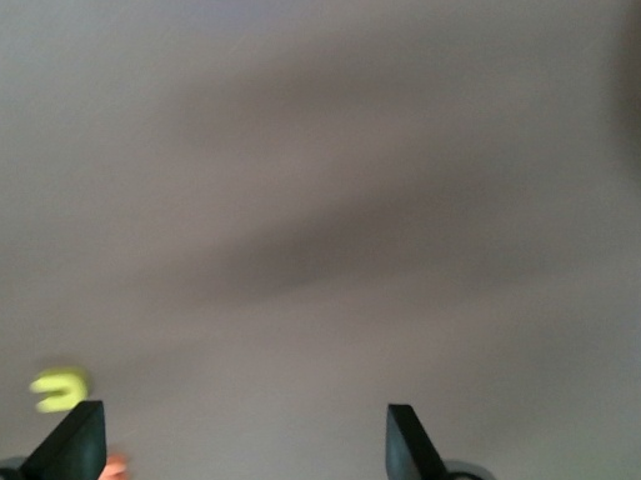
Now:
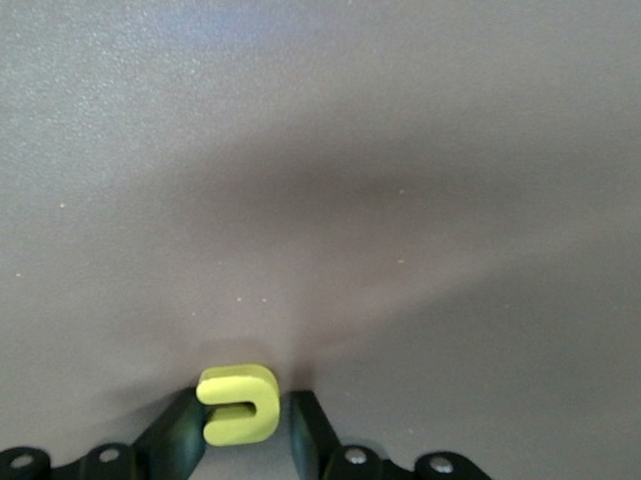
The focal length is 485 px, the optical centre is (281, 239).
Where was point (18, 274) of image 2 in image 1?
out of view
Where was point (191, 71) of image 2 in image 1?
[19, 225]
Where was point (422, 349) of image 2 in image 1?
[170, 358]
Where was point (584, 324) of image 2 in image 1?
[257, 344]
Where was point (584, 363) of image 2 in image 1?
[261, 362]
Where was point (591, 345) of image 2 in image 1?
[263, 354]
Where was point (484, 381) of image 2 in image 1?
[207, 373]
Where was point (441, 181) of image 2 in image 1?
[167, 277]
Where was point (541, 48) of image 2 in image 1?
[212, 211]
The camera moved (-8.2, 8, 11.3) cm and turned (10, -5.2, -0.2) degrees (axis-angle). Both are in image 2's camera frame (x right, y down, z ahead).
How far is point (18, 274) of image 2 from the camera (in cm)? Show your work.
In image 1: out of view, so can't triangulate
Depth ≈ 14.3 cm
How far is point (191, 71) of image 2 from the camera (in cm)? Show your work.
In image 1: (19, 225)
Lens distortion: small
With the camera's turn undone = (19, 225) rotated by (-10, 5.2, 0.2) degrees = (71, 308)
Shift in y = 308 - 71 = 237 px
Pixels from centre = 308 - 239 = 69 px
Depth = (focal length * move down - pixels from centre * move ahead) / shift = (485 * 8 - 69 * 11.3) / 237 = (3880 - 779.7) / 237 = 3100.3 / 237 = 13.1 cm
